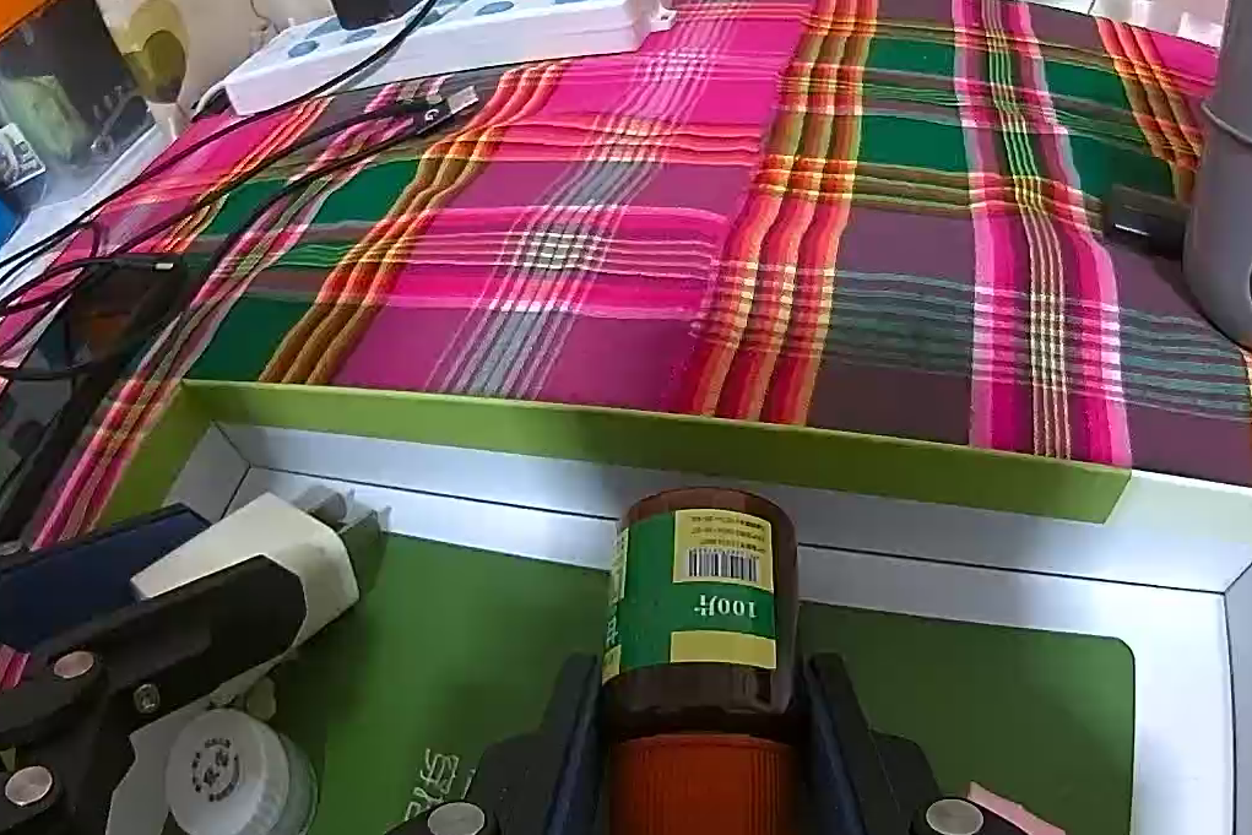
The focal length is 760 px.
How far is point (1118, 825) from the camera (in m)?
0.106
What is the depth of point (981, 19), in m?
0.290
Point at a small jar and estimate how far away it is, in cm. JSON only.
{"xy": [703, 724], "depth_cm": 9.8}
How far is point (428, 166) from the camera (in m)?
0.251
